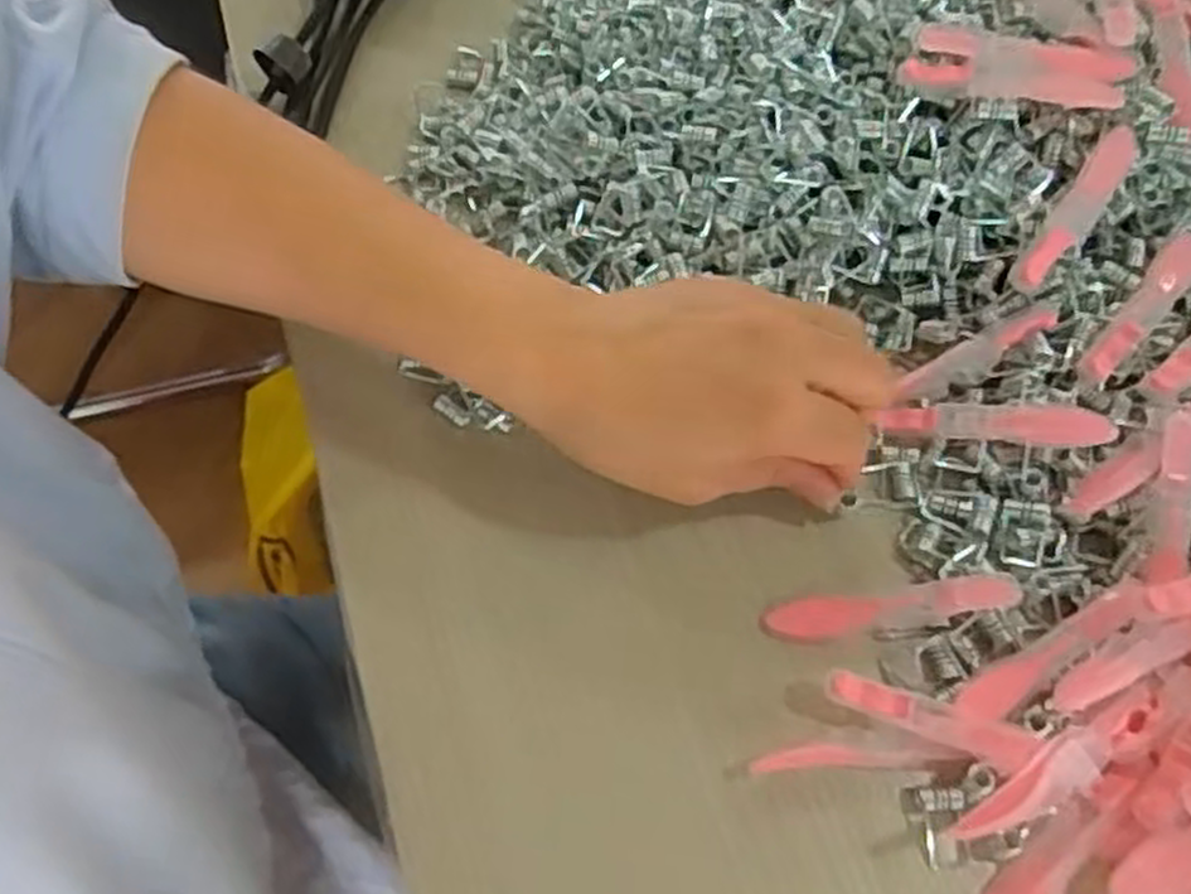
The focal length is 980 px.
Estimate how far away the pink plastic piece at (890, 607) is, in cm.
32.4
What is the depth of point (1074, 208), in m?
0.36
